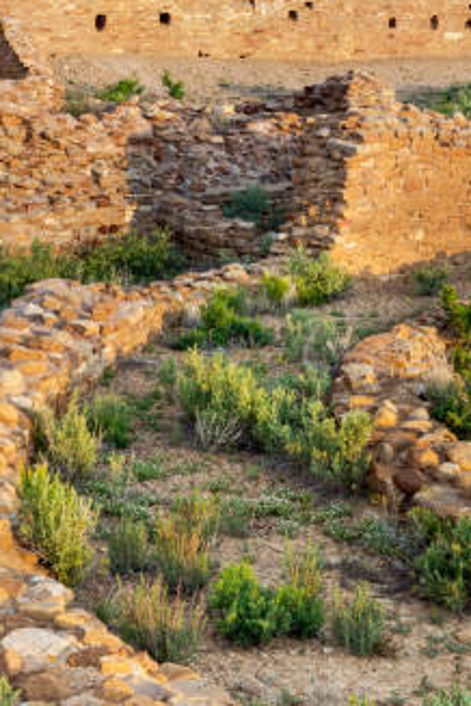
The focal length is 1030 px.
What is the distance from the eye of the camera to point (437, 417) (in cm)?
694

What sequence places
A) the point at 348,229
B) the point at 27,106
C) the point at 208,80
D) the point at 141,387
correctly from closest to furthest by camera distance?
the point at 141,387
the point at 348,229
the point at 27,106
the point at 208,80

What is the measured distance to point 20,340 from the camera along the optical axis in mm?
7357

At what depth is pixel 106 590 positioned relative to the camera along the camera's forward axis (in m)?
4.87

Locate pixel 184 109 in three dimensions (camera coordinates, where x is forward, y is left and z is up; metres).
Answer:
(14.12, 0.68, 3.27)

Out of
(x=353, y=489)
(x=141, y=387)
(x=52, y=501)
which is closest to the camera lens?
(x=52, y=501)

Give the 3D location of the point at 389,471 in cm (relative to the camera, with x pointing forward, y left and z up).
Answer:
(589, -89, -69)

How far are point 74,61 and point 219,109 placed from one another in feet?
18.5

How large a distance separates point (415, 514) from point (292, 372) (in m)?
2.67

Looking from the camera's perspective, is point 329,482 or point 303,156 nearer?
point 329,482

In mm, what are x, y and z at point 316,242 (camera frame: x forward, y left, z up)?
(10853, -851, 1148)

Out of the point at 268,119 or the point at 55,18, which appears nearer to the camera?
the point at 268,119

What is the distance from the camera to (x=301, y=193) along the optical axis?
11.6 m

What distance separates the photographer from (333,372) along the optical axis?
25.8 ft

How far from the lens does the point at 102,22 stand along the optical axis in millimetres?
19657

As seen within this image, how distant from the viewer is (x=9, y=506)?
16.3 ft

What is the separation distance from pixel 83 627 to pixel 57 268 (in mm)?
8162

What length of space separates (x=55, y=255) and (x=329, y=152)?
3.45 meters

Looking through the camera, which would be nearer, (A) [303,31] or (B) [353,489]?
(B) [353,489]

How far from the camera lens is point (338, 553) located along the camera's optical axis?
538cm

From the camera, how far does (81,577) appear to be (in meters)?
4.81

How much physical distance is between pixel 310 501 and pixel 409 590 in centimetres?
104

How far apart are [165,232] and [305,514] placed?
302 inches
